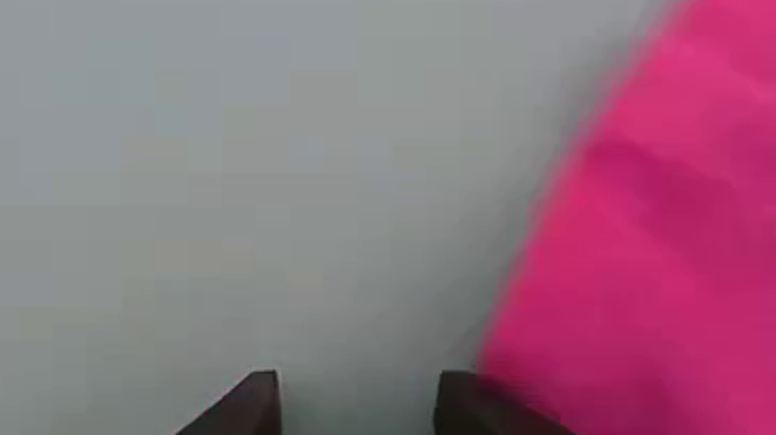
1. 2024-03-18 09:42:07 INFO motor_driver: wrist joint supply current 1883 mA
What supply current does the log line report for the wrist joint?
The log line reports a wrist joint supply current of 1883 mA.
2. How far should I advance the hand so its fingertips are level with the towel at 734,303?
0.9 centimetres
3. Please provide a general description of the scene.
The view is a blurry close-up of a plain, pale grey surface. A bright pink item that resembles fabric occupies the right side, and two dark gripper fingertips are visible along the bottom edge.
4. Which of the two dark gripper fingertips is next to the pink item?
The right-hand fingertip is next to the pink item.
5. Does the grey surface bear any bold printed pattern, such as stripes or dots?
No, the grey surface appears plain, with no bold printed pattern visible.
